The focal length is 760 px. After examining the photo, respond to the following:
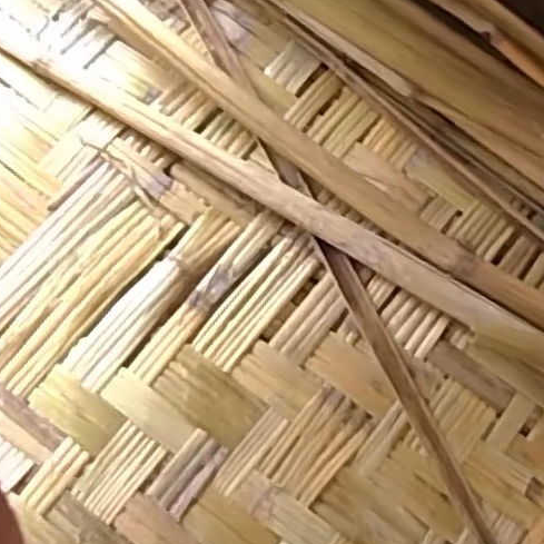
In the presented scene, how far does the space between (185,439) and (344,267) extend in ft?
0.366

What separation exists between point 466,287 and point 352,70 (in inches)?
5.12

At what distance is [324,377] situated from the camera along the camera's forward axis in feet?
1.197

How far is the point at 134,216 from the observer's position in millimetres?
391

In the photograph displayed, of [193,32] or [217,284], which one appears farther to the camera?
[193,32]

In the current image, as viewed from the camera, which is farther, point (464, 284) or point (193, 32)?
point (193, 32)

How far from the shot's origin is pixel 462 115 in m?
0.366

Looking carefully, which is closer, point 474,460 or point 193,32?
point 474,460

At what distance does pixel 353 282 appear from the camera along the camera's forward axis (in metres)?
0.373

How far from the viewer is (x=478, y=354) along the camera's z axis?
0.364m

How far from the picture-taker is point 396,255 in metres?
0.364

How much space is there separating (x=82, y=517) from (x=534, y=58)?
12.05 inches

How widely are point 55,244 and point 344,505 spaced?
0.188 m

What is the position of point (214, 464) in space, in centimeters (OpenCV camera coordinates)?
(-2.7, 8.9, 35.5)

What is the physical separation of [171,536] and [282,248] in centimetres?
14.5

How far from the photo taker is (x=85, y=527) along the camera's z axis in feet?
1.141

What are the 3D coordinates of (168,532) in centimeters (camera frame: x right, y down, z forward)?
(-4.6, 11.8, 34.8)

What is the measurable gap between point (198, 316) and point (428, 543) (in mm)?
150

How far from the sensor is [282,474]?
0.352 m

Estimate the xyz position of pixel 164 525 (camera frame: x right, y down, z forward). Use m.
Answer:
(-0.049, 0.115, 0.349)

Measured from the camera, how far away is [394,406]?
14.06 inches
